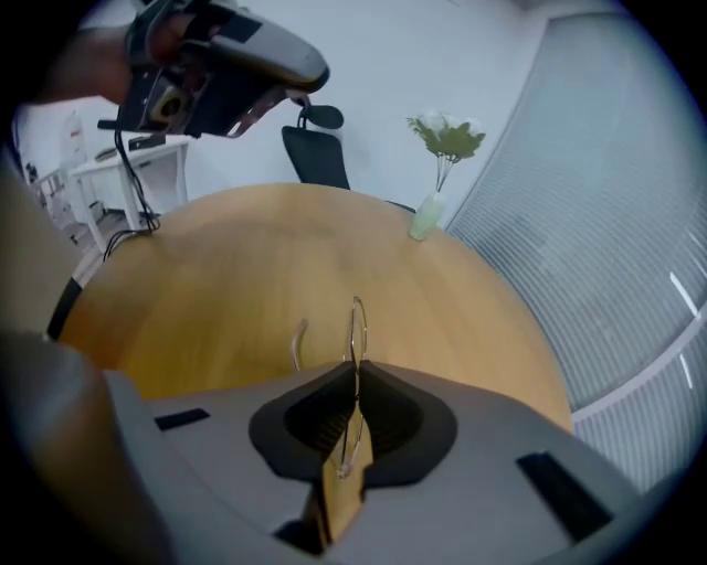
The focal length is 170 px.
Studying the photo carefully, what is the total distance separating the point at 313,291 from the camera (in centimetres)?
19.4

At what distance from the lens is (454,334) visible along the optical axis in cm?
21.9

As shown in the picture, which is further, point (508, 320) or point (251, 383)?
point (508, 320)

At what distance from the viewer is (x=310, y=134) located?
65.0cm

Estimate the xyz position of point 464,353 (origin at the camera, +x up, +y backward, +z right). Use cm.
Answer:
(-10.0, -19.9, 15.2)

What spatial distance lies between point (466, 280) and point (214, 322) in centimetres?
45.9

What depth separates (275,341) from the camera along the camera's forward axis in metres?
0.140

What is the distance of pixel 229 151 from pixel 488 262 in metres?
1.533

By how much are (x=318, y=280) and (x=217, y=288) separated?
0.119 meters

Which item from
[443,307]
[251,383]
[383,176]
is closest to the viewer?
[251,383]

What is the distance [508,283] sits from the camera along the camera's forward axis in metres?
0.563

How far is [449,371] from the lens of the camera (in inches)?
6.78

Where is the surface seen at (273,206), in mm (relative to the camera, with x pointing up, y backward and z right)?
(152, -300, -166)

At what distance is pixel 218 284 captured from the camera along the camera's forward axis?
15.4 centimetres

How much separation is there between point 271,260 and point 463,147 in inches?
15.77

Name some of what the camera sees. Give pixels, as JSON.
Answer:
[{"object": "white desk", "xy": [103, 166]}]

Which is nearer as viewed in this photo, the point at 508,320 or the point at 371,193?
the point at 508,320

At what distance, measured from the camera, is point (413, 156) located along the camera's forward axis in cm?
87.6
